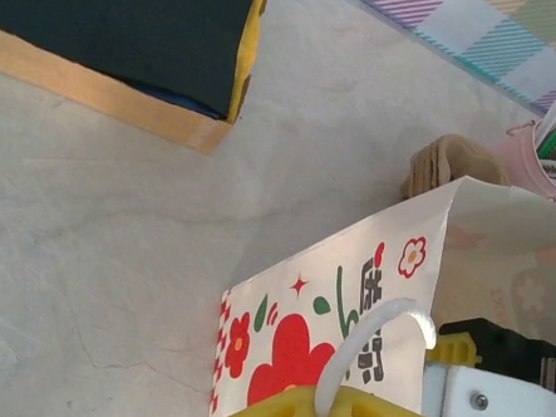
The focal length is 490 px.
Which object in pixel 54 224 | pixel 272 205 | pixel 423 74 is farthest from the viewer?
pixel 423 74

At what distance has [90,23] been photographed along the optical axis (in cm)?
38.6

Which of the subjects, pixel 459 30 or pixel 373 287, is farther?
pixel 459 30

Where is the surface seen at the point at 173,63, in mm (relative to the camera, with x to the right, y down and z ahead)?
(-83, -116, 408)

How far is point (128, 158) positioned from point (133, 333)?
14.1 centimetres

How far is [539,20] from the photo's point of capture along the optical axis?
2.149ft

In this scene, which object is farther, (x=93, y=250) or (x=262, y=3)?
(x=262, y=3)

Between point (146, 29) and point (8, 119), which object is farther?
point (146, 29)

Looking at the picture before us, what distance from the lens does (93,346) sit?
0.356 meters

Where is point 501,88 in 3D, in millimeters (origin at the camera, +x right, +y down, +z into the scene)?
(355, -191, 762)

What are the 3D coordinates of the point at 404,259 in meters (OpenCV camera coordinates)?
(0.048, 0.019, 0.184)

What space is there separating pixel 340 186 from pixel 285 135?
7.8cm

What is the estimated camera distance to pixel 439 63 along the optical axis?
2.224ft

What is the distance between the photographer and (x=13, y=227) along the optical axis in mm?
358

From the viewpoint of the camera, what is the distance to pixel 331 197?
0.505m

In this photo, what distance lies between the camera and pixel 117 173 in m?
0.407

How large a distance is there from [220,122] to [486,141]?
432 mm

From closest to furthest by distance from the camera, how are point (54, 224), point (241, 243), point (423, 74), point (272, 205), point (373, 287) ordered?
1. point (373, 287)
2. point (54, 224)
3. point (241, 243)
4. point (272, 205)
5. point (423, 74)

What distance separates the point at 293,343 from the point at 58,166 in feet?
0.804

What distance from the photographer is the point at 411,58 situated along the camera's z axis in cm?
65.1

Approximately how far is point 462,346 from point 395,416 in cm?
17.2

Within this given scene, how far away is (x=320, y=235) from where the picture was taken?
482mm
